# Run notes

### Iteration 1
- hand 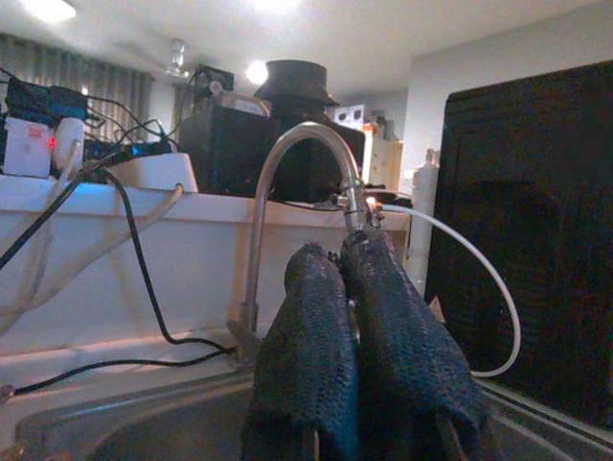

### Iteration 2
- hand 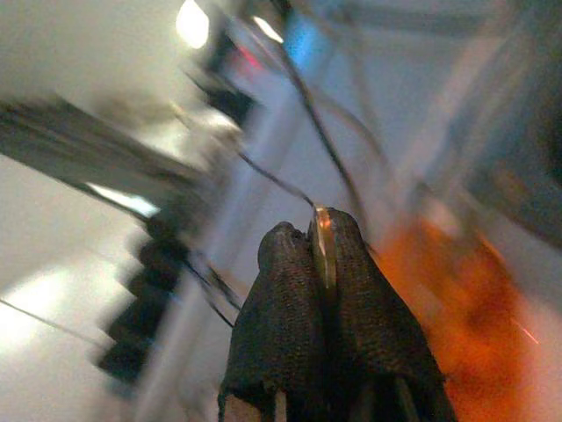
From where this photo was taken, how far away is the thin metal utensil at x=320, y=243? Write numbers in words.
eight centimetres
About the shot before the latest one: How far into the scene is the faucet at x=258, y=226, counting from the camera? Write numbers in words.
fifty-four centimetres
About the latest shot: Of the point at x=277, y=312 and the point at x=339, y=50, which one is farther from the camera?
the point at x=339, y=50
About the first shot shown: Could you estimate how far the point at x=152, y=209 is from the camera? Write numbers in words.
forty-eight centimetres
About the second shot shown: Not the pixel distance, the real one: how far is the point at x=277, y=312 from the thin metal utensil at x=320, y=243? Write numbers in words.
two centimetres
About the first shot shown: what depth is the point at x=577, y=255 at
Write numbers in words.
fifty centimetres
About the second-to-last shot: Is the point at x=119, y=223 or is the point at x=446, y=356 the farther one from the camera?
the point at x=119, y=223
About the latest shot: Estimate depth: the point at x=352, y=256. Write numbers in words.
seven centimetres
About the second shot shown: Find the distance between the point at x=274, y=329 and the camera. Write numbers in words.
six centimetres
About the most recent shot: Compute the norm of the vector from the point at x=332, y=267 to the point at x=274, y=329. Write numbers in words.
two centimetres
